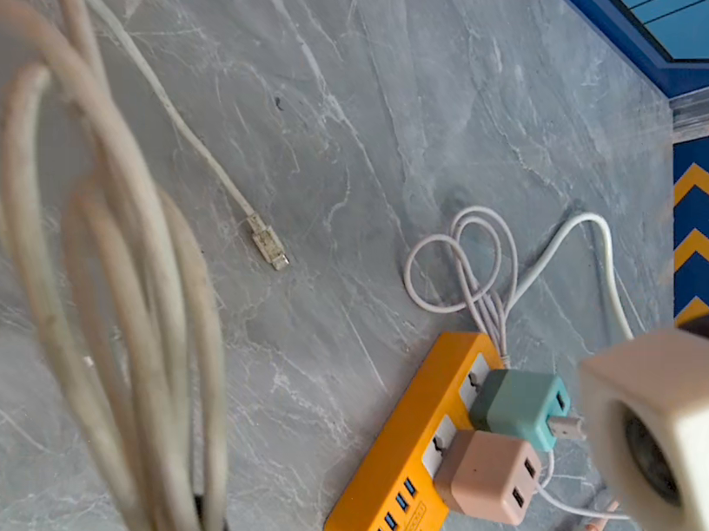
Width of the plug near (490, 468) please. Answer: I'd put it at 5.1 cm.
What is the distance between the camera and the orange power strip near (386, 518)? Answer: Depth: 31.3 cm.
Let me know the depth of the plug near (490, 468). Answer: I'd say 31.9 cm.
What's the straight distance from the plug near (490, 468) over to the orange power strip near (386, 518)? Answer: 6.3 cm
